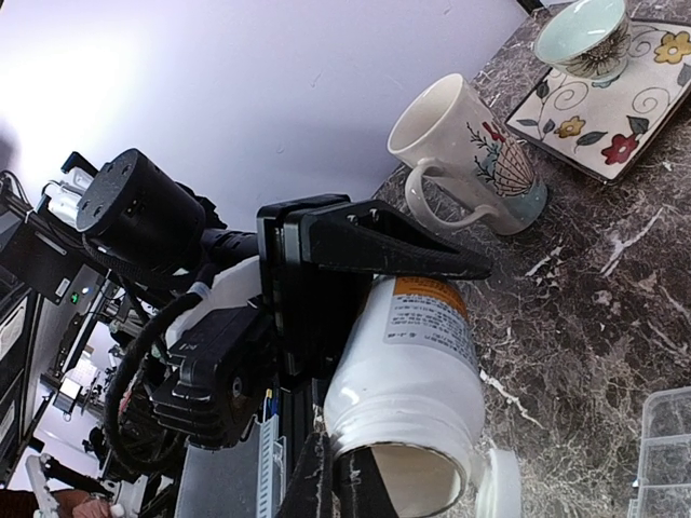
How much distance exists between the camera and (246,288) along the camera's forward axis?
0.553ft

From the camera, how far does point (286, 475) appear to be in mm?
397

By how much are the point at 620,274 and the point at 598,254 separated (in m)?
0.028

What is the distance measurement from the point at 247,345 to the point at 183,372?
28mm

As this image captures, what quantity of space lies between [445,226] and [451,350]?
182 millimetres

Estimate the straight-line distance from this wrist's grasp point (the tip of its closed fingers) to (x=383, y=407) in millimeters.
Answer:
20

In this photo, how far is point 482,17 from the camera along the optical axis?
0.569 meters

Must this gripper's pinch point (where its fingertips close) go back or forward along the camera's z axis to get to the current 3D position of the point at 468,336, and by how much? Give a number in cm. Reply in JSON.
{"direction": "forward", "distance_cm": 2.6}

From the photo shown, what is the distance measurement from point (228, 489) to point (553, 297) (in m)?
0.534

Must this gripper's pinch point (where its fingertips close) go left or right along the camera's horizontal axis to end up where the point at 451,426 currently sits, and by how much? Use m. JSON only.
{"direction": "right", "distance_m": 0.029}

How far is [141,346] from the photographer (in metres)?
0.119

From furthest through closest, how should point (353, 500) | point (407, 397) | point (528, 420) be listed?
point (528, 420) → point (407, 397) → point (353, 500)

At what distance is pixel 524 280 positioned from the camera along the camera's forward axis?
0.285 metres

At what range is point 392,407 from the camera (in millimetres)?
86

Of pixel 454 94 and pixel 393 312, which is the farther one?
pixel 454 94

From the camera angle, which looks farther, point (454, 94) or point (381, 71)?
point (381, 71)

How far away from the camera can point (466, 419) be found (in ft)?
0.288

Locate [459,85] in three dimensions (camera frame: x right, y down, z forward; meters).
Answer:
(0.103, -0.144, 0.272)

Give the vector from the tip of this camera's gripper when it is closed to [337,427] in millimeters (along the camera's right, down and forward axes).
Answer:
(0, -8, -4)

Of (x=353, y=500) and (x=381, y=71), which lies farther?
(x=381, y=71)

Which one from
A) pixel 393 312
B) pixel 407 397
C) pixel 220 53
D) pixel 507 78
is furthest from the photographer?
pixel 220 53

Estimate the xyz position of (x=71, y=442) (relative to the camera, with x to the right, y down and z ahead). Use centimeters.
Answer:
(-271.0, 188.2, 281.1)

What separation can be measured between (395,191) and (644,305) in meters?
0.457

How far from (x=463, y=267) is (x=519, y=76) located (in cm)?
47.1

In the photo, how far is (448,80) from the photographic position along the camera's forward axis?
0.947 feet

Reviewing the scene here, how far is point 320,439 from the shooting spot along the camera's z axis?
0.283 feet

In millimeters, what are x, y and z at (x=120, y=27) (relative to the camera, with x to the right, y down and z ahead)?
(-407, -440, 523)
